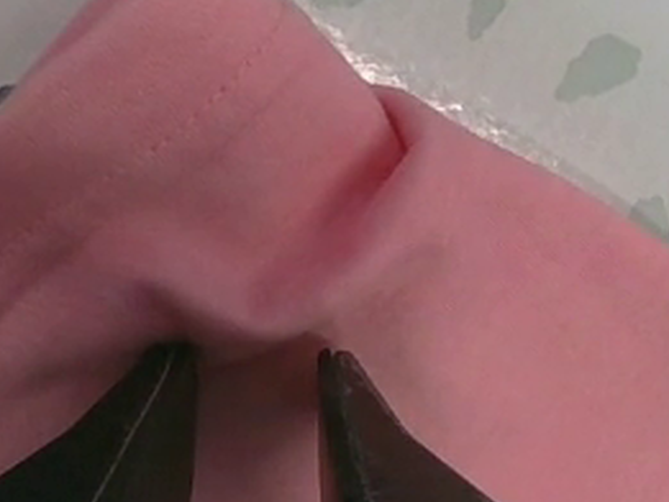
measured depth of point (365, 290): 15.8 centimetres
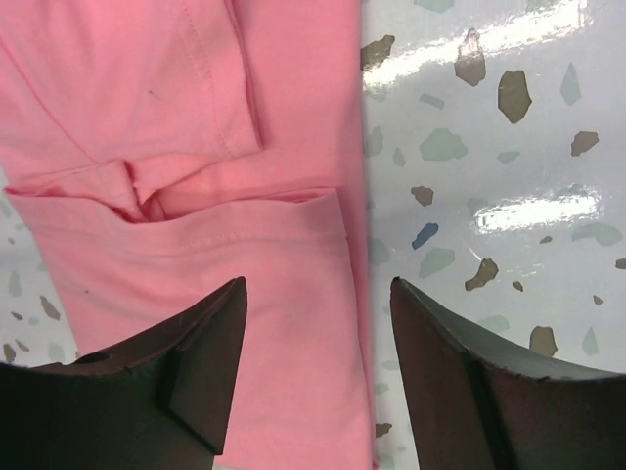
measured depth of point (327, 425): 24.3 centimetres
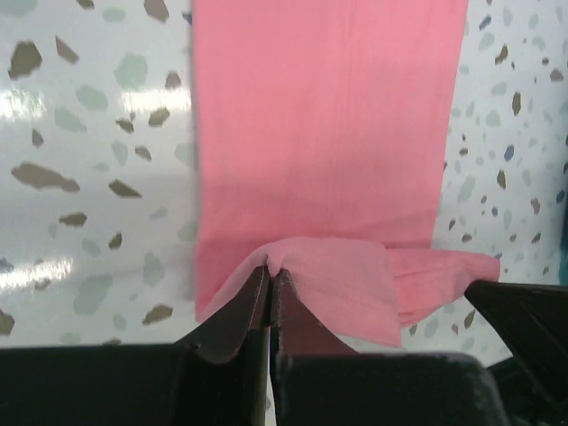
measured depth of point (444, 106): 28.9 centimetres
